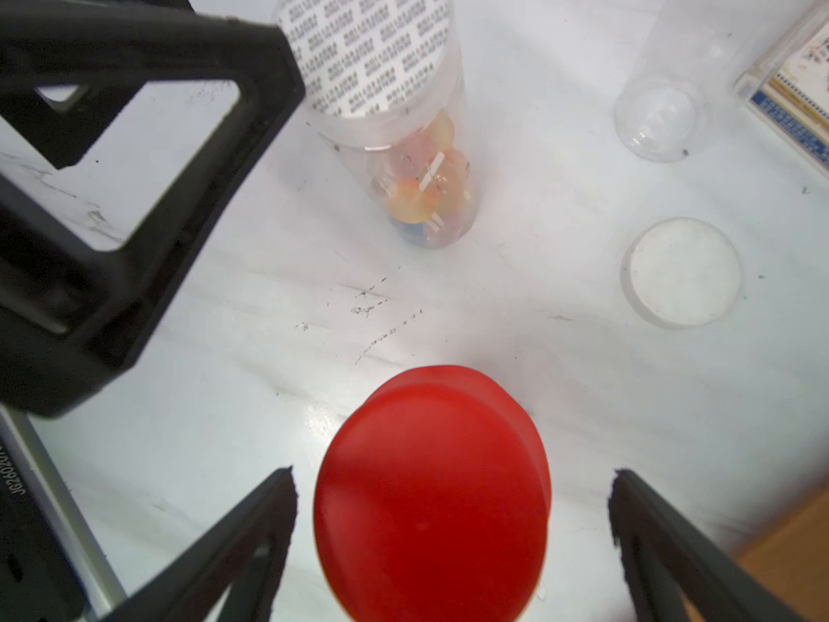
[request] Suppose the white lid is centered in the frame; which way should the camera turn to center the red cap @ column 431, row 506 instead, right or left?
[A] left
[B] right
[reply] A
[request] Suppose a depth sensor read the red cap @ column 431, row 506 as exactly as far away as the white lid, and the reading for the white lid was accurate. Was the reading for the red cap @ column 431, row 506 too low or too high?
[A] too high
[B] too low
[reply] A
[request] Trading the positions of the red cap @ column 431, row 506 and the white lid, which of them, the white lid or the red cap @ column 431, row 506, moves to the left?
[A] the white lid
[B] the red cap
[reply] A
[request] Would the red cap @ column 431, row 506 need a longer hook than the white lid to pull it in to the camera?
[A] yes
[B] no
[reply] B
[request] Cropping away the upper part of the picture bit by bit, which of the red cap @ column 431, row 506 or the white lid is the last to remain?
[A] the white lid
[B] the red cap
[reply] B
